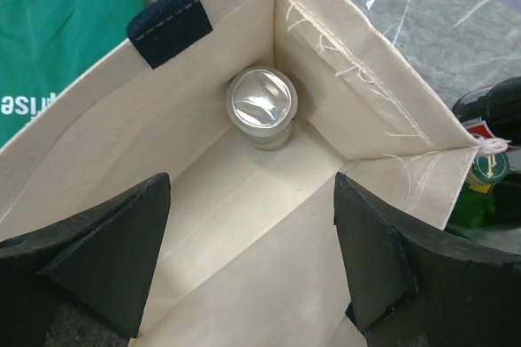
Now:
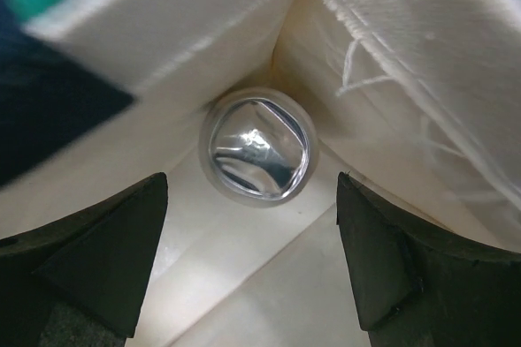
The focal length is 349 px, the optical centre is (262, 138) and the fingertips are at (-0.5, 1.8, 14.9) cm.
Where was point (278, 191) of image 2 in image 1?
[272, 122]
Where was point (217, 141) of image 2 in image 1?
[236, 94]
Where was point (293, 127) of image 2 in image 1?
[281, 86]
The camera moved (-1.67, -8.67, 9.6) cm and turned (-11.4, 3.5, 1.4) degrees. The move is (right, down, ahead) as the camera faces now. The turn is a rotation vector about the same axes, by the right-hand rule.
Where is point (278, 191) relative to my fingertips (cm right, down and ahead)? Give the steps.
In image 1: (272, 122)
Lens distortion: small
With the camera's turn undone = (272, 122) rotated by (11.4, -3.5, -1.4) degrees = (249, 51)
Shift in y = 51 - 191 = -140 px
Pixels from centre = 51 - 138 = -87 px
Depth = (focal length * move down - pixels from centre * move ahead) / shift = (349 * (-8.67) - (-87) * 9.6) / (-140) = (-3025.83 - (-835.2)) / (-140) = -2190.63 / (-140) = 15.6 cm
Right of the camera = (x - centre x) * depth / focal length = (278 - 262) * 15.6 / 349 = 0.7 cm
Down from the camera = (y - centre y) * depth / focal length = (191 - 138) * 15.6 / 349 = 2.4 cm
Offset = (right, down, depth) - fingertips = (0.7, 2.4, 15.6) - (-0.5, 1.8, 14.9) = (1.2, 0.6, 0.7) cm
Is that point where the fingertips would close? yes
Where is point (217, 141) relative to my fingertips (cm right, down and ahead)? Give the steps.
In image 1: (236, 94)
Lens distortion: small
With the camera's turn undone = (236, 94) rotated by (11.4, -3.5, -1.4) degrees = (211, 21)
Shift in y = 21 - 141 = -120 px
Pixels from centre = 21 - 138 = -117 px
Depth = (focal length * move down - pixels from centre * move ahead) / shift = (349 * (-8.67) - (-117) * 9.6) / (-120) = (-3025.83 - (-1123.2)) / (-120) = -1902.63 / (-120) = 15.9 cm
Right of the camera = (x - centre x) * depth / focal length = (217 - 262) * 15.9 / 349 = -2.1 cm
Down from the camera = (y - centre y) * depth / focal length = (141 - 138) * 15.9 / 349 = 0.1 cm
Offset = (right, down, depth) - fingertips = (-2.1, 0.1, 15.9) - (-0.5, 1.8, 14.9) = (-1.6, -1.7, 1.0) cm
Is that point where the fingertips would close? no
